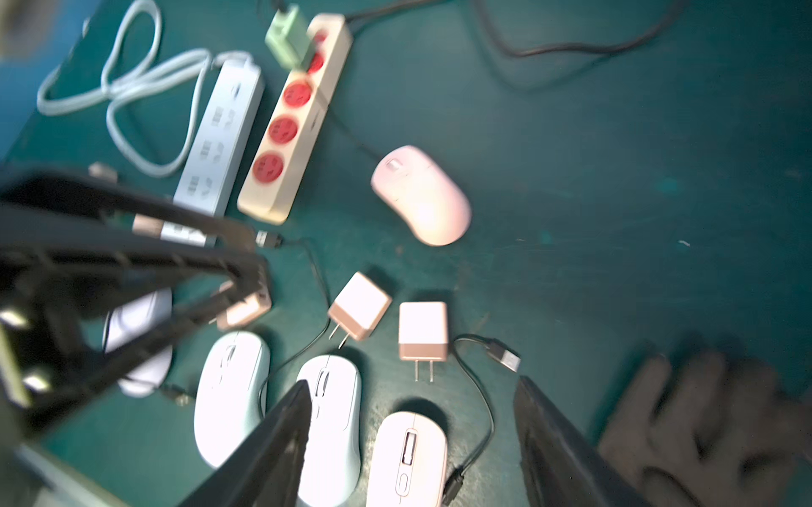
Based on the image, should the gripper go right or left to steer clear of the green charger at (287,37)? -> right
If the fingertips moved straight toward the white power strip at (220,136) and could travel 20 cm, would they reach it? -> no
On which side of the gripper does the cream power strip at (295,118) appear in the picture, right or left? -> left
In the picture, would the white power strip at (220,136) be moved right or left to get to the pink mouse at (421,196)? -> right
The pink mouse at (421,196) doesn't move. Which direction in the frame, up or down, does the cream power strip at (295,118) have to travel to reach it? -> down
